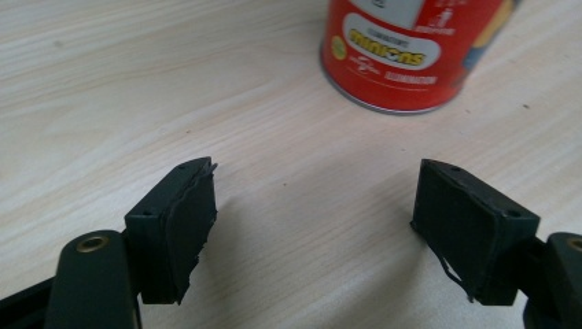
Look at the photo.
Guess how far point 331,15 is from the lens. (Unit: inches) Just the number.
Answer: 4.5
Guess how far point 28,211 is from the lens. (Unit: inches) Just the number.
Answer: 4.1
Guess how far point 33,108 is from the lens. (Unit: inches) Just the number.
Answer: 5.0
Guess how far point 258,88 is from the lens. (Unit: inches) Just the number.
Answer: 5.3
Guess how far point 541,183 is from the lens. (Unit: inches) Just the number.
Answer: 4.4
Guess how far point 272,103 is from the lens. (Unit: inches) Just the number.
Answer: 5.1
